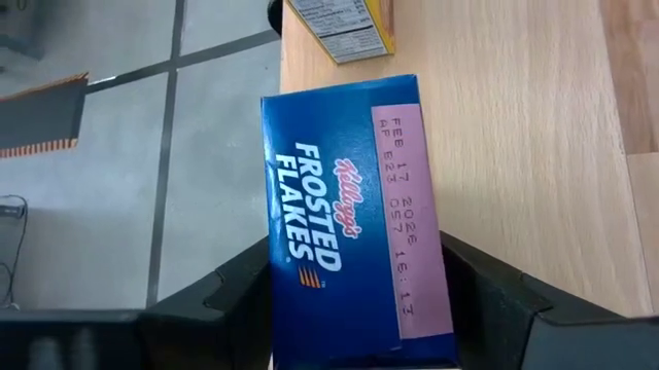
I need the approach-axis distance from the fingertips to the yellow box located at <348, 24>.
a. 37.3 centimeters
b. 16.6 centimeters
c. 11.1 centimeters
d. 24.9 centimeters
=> c. 11.1 centimeters
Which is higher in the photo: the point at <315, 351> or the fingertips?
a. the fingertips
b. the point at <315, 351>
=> a. the fingertips
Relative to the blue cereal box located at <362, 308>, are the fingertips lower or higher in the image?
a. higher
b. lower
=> a. higher
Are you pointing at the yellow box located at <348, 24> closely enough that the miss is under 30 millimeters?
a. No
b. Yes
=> a. No
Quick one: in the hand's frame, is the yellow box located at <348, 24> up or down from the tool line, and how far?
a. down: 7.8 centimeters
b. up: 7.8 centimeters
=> b. up: 7.8 centimeters
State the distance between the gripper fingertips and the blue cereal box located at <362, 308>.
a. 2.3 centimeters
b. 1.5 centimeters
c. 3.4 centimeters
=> c. 3.4 centimeters
